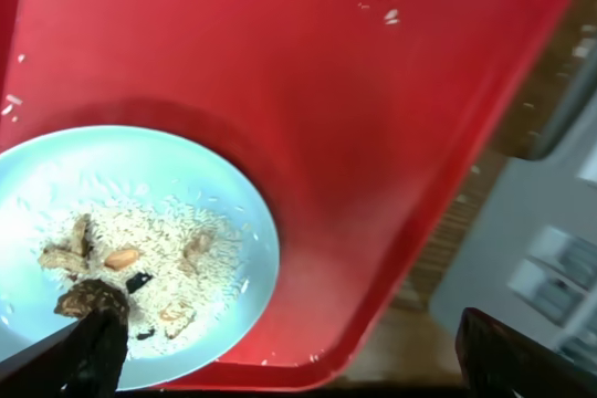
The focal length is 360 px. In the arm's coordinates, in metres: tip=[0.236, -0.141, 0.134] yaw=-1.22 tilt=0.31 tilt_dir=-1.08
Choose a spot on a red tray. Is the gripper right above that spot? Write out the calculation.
Red tray: pixel (348, 103)
Going straight down, the gripper lands at: (220, 169)
Offset right in the picture ≈ 0.086 m
Offset up in the picture ≈ 0.034 m
Picture right, in the arm's axes = (cos(yaw), sin(yaw)) = (cos(-1.22), sin(-1.22)) = (0.344, -0.939)
Picture up, in the arm's axes = (-sin(yaw), cos(yaw)) = (0.939, 0.344)
Move = offset right × picture right + offset up × picture up = 0.086 × (0.344, -0.939) + 0.034 × (0.939, 0.344) = (0.062, -0.069) m
Target = tip + move = (0.236, -0.141) + (0.062, -0.069) = (0.298, -0.210) m
Length of the move = √(0.062² + (-0.069)²) = 0.093 m
Lined up (within 0.02 m)? 0.093 ≥ 0.02, so no
